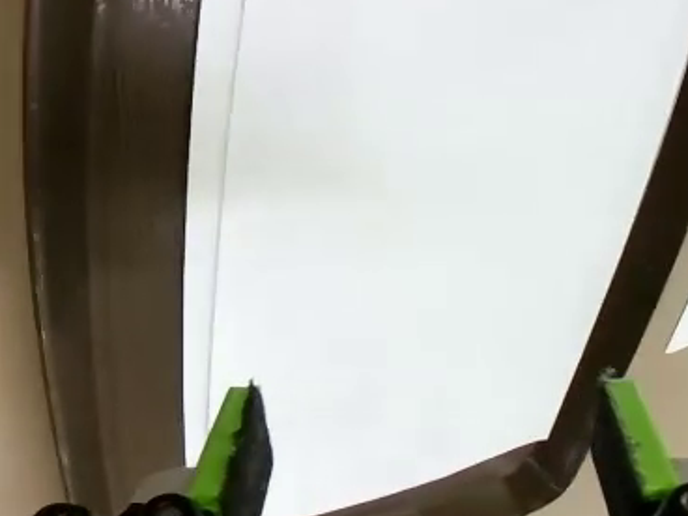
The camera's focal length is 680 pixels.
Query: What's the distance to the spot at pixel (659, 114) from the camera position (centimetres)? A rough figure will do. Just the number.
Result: 29
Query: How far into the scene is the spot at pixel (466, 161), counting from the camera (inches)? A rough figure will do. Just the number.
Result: 10
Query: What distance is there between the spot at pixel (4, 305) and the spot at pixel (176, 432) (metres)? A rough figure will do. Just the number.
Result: 0.08
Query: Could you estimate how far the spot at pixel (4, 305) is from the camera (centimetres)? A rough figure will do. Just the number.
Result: 20
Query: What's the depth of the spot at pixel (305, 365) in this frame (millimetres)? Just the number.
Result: 262
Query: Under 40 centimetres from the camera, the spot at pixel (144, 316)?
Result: Yes
